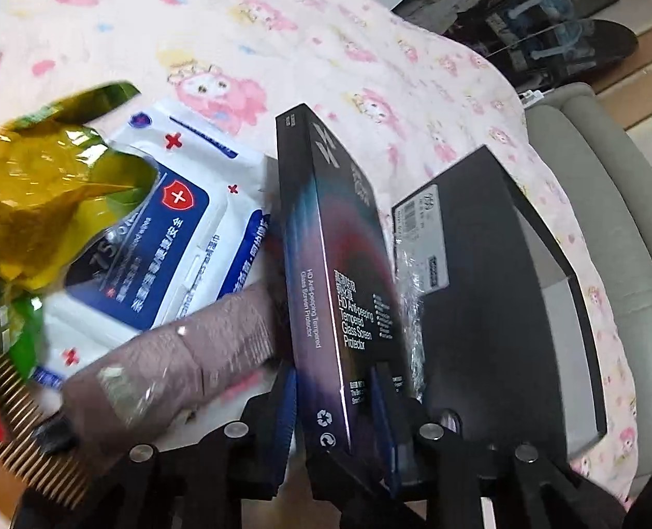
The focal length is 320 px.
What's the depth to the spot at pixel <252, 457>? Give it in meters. That's 0.069 meters.
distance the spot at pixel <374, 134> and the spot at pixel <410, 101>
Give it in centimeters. roughly 19.2 centimeters
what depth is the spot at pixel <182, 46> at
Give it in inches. 7.6 inches.
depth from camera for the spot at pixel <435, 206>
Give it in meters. About 0.248 meters.
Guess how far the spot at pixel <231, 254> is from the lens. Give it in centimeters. It's about 15.2 centimeters away.
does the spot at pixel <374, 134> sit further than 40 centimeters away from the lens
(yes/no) no
